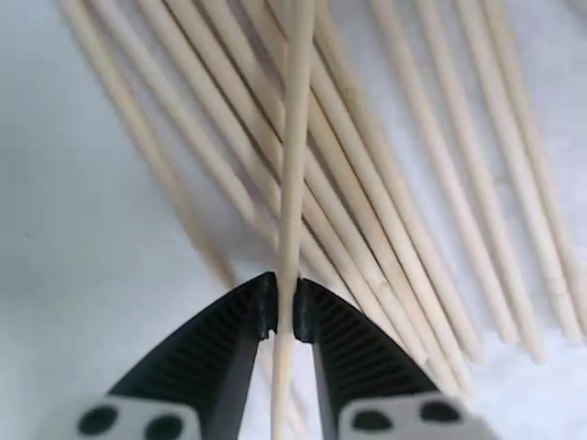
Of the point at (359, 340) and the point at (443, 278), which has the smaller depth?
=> point at (359, 340)
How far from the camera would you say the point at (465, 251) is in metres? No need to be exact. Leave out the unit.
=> 0.15
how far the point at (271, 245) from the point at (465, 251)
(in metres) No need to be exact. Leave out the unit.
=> 0.07
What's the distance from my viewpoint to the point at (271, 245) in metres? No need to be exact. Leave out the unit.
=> 0.14
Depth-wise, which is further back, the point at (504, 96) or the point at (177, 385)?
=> point at (504, 96)
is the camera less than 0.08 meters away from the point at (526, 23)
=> no
